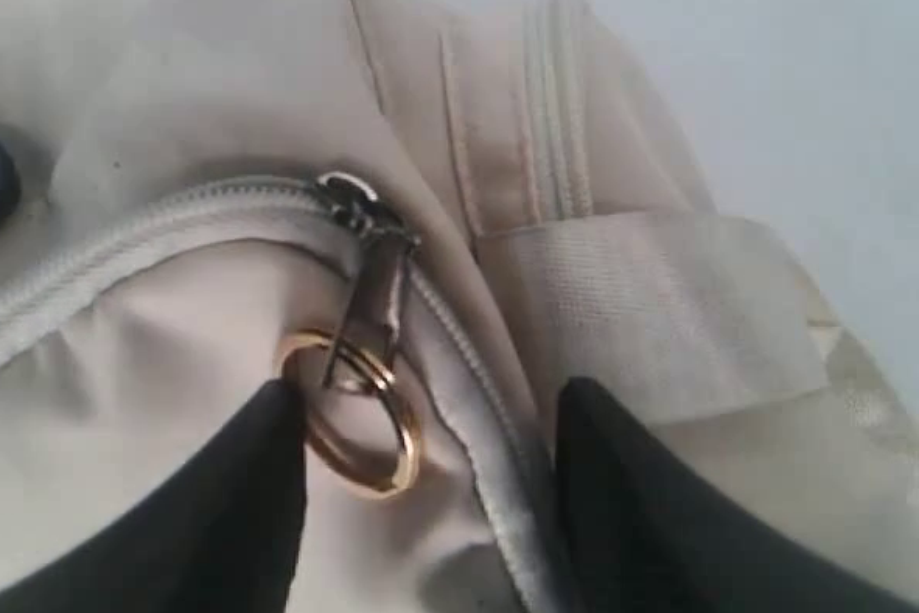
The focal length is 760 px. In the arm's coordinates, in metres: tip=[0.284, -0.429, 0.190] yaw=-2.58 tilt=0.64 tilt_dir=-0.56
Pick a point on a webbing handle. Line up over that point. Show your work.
Webbing handle: at (655, 311)
Spot straight below the gripper: (428, 433)
Offset right in the image: about 0.034 m
Offset up in the image: about 0.020 m
Image right, in the arm's axes = (cos(yaw), sin(yaw)) = (cos(-2.58), sin(-2.58)) = (-0.846, -0.533)
Image up, in the arm's axes = (-sin(yaw), cos(yaw)) = (0.533, -0.846)
Move = offset right * image right + offset up * image up = 0.034 * (-0.846, -0.533) + 0.020 * (0.533, -0.846) = (-0.018, -0.035) m
Target = tip + move = (0.284, -0.429) + (-0.018, -0.035) = (0.266, -0.464) m
Length of the move = sqrt((-0.018)^2 + (-0.035)^2) = 0.039 m
Lined up already (within 0.02 m)? 0.039 >= 0.02, so no
